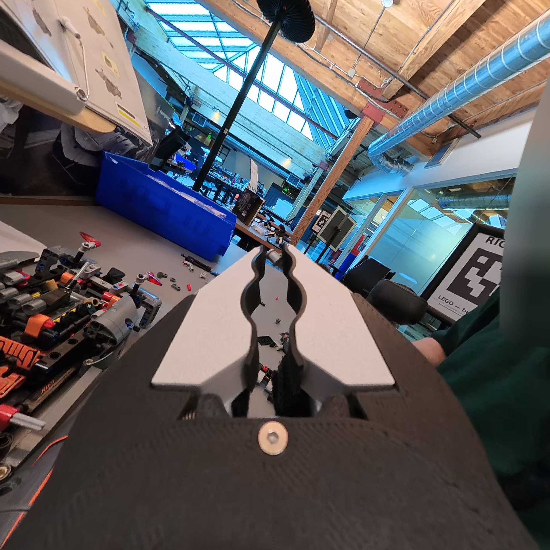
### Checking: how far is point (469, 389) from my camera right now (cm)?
27.6 cm

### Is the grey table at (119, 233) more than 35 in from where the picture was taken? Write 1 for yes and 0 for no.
0

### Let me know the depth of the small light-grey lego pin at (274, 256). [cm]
14.3 cm

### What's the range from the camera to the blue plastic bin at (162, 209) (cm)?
50.3 cm

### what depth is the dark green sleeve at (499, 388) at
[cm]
25.2 cm

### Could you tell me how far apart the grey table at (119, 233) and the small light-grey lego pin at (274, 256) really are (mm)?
405 mm

